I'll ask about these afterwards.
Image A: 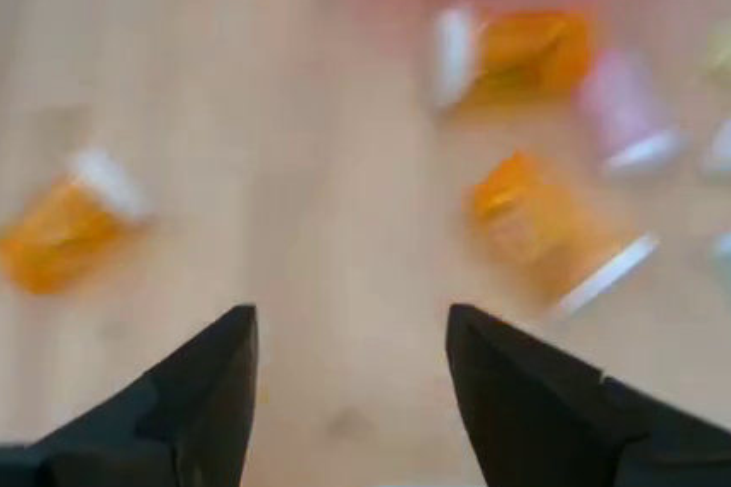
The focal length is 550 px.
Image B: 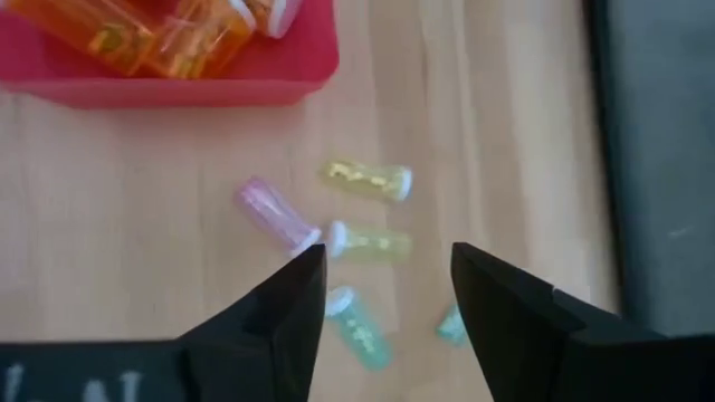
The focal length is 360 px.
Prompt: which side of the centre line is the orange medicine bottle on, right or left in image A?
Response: left

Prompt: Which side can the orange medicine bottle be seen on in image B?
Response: left

